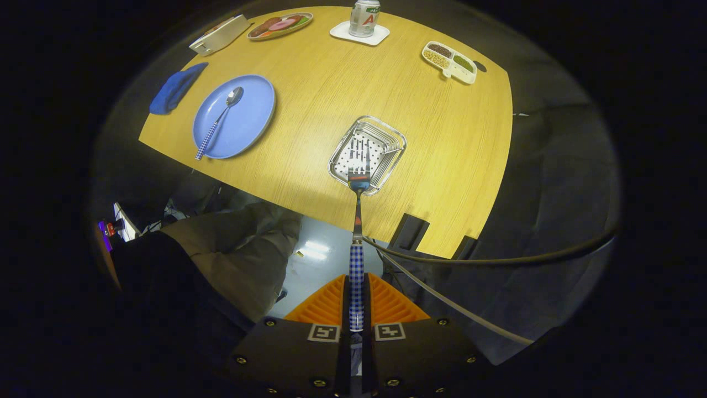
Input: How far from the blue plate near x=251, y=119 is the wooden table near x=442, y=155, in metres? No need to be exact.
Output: 0.39 metres
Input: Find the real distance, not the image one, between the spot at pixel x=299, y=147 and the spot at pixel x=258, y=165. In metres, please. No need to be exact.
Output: 0.09 metres
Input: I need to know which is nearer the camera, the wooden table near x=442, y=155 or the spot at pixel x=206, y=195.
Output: the wooden table near x=442, y=155
